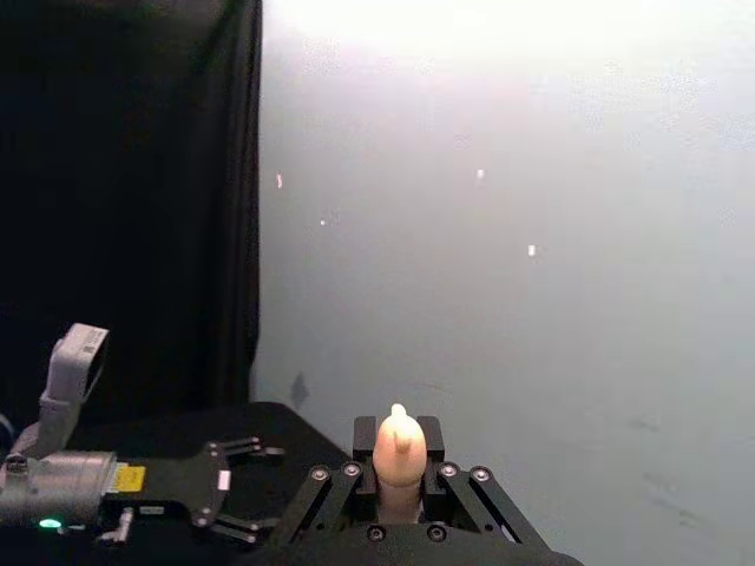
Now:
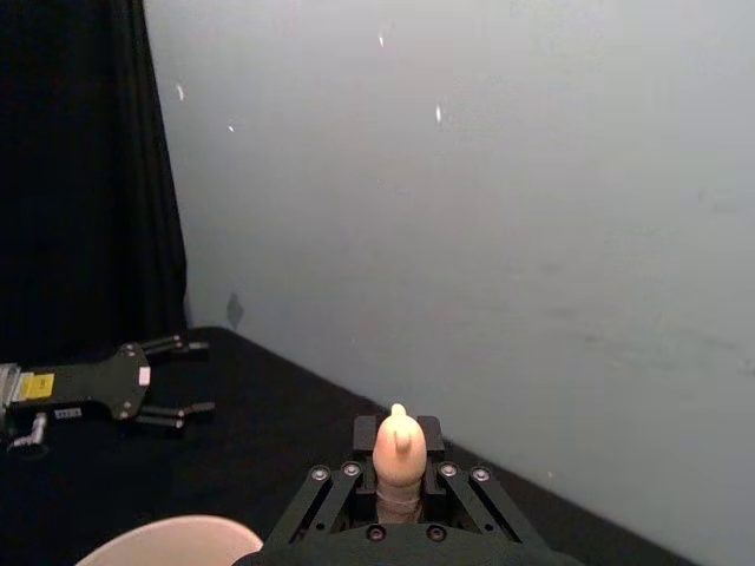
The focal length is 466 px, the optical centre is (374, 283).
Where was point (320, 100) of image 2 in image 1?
[412, 214]
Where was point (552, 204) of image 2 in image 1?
[647, 362]
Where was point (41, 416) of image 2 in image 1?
[128, 511]
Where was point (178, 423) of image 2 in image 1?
[250, 538]
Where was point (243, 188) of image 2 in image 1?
[325, 277]
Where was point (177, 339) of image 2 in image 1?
[256, 441]
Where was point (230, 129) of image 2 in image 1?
[321, 222]
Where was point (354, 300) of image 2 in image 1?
[423, 409]
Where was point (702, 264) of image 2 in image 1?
out of view
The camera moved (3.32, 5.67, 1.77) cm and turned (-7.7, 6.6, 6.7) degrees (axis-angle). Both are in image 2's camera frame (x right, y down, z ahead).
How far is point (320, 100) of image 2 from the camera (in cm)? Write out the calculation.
Same point in image 1: (412, 214)
Lens distortion: small
With the camera's turn undone = (412, 214) rotated by (7.7, -6.6, -6.7) degrees = (346, 148)
Shift in y = 148 - 100 = 48 px
Pixels from centre = 148 - 283 = -135 px
Depth = (focal length × move down - pixels from centre × move ahead) / shift = (466 × 5.67 - (-135) × 1.77) / 48 = (2642.22 - (-238.95)) / 48 = 2881.17 / 48 = 60.0 cm
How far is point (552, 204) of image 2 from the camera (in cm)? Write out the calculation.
Same point in image 1: (647, 362)
Lens distortion: small
With the camera's turn undone = (647, 362) rotated by (7.7, -6.6, -6.7) degrees = (580, 269)
Shift in y = 269 - 204 = 65 px
Pixels from centre = 269 - 283 = -14 px
Depth = (focal length × move down - pixels from centre × move ahead) / shift = (466 × 5.67 - (-14) × 1.77) / 65 = (2642.22 - (-24.78)) / 65 = 2667 / 65 = 41.0 cm
